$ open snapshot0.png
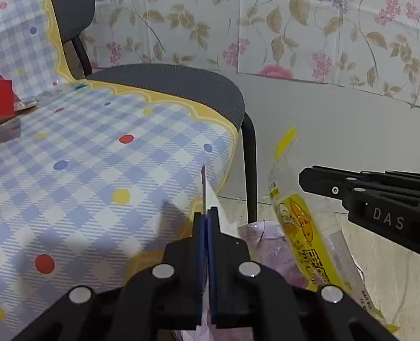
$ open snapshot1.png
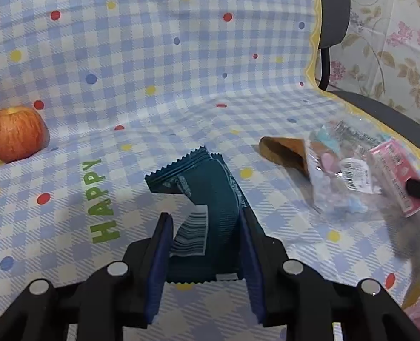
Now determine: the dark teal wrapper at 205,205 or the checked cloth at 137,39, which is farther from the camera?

checked cloth

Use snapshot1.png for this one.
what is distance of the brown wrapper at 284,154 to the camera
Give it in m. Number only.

0.262

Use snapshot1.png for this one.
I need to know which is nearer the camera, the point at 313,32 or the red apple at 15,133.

red apple at 15,133

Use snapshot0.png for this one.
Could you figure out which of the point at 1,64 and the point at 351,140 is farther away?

point at 351,140

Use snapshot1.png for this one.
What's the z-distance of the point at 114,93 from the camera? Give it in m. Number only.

0.331

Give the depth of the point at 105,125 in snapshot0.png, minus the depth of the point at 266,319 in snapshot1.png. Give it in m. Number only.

0.219

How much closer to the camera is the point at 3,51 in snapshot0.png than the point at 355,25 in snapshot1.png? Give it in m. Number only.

0.185

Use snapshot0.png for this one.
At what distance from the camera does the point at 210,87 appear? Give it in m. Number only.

0.346

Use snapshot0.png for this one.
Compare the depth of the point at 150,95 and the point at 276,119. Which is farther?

point at 276,119

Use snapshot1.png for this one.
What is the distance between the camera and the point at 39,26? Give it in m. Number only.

0.229

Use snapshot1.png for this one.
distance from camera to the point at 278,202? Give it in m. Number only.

0.215

